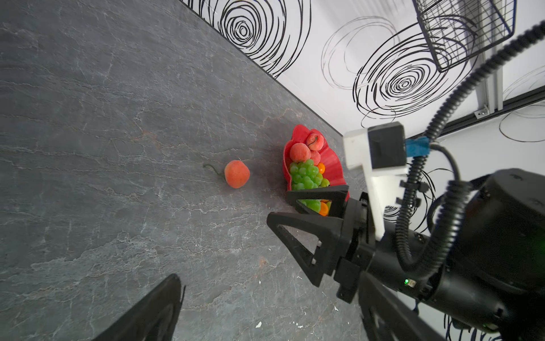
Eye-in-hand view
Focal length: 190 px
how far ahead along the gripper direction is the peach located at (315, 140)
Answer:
38.5 cm
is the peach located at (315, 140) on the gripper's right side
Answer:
Yep
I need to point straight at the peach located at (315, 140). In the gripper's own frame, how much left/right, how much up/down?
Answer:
Right 11.4 cm, down 5.4 cm
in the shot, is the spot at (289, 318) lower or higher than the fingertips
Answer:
Lower
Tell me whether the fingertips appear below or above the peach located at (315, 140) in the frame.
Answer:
Below
